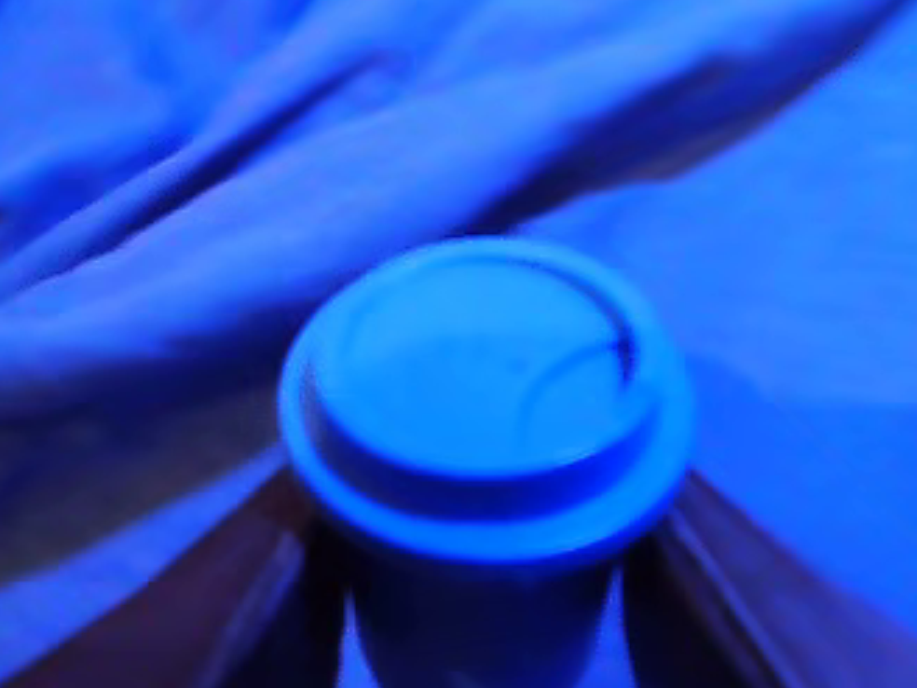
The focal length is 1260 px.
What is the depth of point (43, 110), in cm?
23.7
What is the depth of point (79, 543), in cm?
19.6
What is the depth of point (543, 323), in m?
0.104
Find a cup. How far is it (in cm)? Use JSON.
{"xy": [487, 409], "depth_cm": 9.5}
